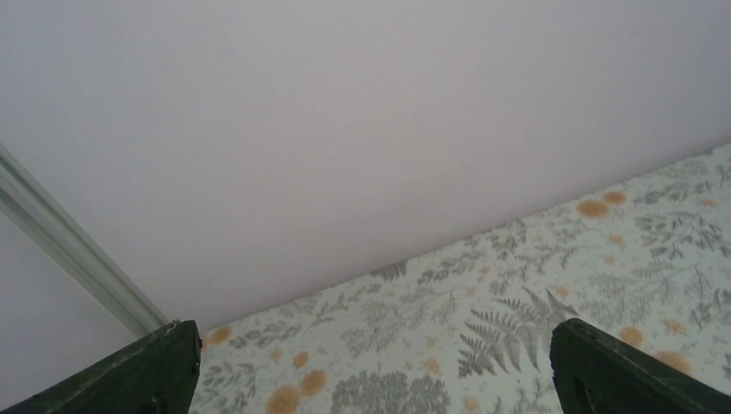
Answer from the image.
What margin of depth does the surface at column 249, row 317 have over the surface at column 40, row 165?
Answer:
0.160 m
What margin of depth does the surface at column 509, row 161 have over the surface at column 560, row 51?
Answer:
0.075 m
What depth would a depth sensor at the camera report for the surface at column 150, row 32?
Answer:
0.345 m
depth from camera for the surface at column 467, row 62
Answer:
0.425 m
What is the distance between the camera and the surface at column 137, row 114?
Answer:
0.382 m
